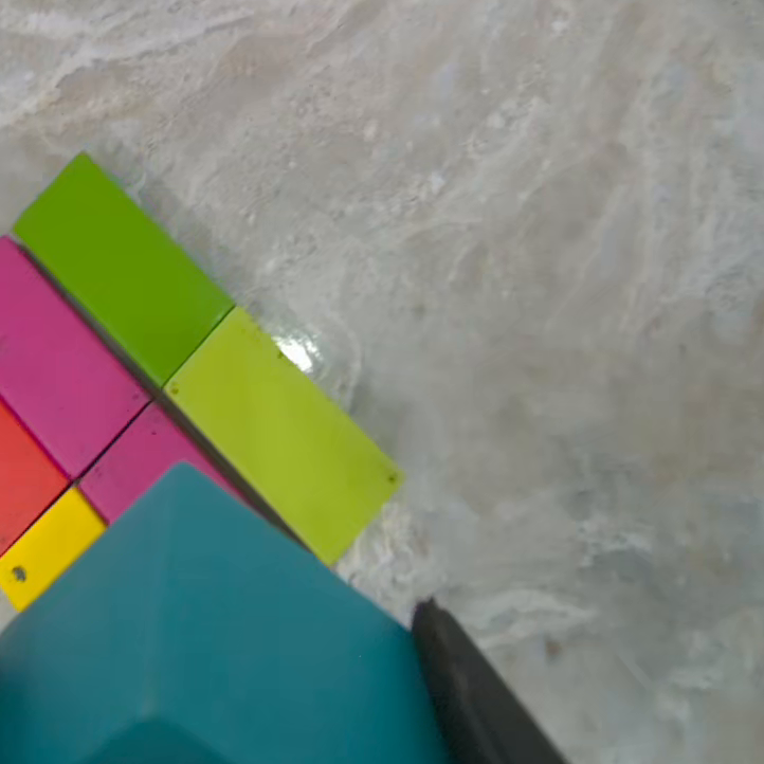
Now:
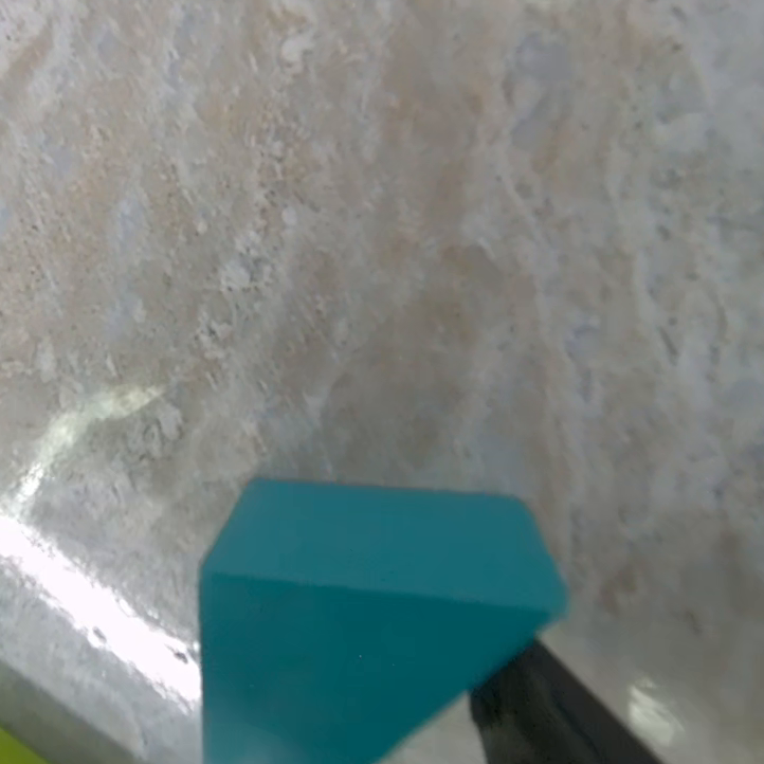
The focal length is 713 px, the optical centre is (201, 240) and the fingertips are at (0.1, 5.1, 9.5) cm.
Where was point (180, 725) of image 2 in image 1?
[388, 358]
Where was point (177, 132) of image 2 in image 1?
[485, 41]
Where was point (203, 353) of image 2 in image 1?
[466, 154]
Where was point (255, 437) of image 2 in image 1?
[484, 206]
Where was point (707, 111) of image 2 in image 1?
[736, 121]
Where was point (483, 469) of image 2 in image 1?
[601, 253]
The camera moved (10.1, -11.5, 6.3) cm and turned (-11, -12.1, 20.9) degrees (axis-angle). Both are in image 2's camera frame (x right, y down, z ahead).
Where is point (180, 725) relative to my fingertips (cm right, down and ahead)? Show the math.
Same point in image 1: (388, 358)
Lens distortion: small
Corrected for the turn = (388, 358) rotated by (11, 12.1, -20.9) degrees = (565, 117)
Disparity in y = 117 − 725 = -608 px
Pixels from centre = 117 − 240 = -123 px
Depth = (focal length × move down − pixels from centre × move ahead) ÷ disparity = (713 × (-11.5) − (-123) × 6.3) ÷ (-608) = (-8199.5 − (-774.9)) ÷ (-608) = -7424.6 ÷ (-608) = 12.2 cm
Right of the camera ≈ -0.3 cm
Down from the camera ≈ 7.8 cm
Offset = (right, down, depth) − fingertips = (-0.3, 7.8, 12.2) − (0.1, 5.1, 9.5) = (-0.4, 2.7, 2.7) cm
Between the fingers? no
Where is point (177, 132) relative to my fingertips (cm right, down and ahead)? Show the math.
Same point in image 1: (485, 41)
Lens distortion: small
Corrected for the turn = (485, 41) rotated by (11, 12.1, -20.9) degrees = (572, -289)
Disparity in y = -289 − 132 = -421 px
Pixels from centre = -289 − 240 = -529 px
Depth = (focal length × move down − pixels from centre × move ahead) ÷ disparity = (713 × (-11.5) − (-529) × 6.3) ÷ (-421) = (-8199.5 − (-3332.7)) ÷ (-421) = -4866.8 ÷ (-421) = 11.6 cm
Right of the camera ≈ -0.4 cm
Down from the camera ≈ -1.6 cm
Offset = (right, down, depth) − fingertips = (-0.4, -1.6, 11.6) − (0.1, 5.1, 9.5) = (-0.5, -6.7, 2.1) cm
Between the fingers? no
